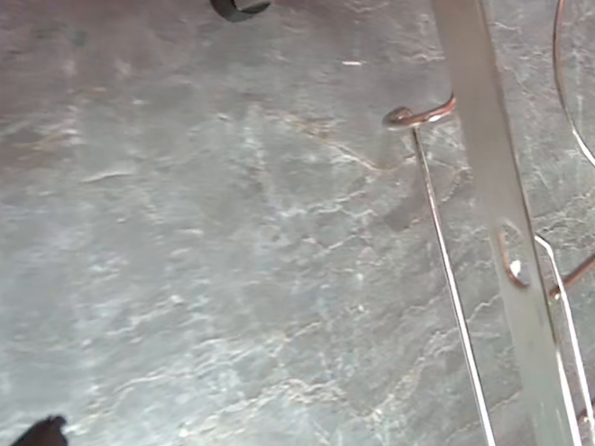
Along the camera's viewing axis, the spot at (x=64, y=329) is 0.16 m out.
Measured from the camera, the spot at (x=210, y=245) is 0.17 m away.
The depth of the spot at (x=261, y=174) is 0.18 m.
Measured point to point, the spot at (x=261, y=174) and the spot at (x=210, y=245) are 0.02 m apart.
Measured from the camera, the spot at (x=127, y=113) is 0.16 m away.
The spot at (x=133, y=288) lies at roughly 0.17 m from the camera.
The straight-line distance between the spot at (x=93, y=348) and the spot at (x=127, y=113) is 0.06 m.
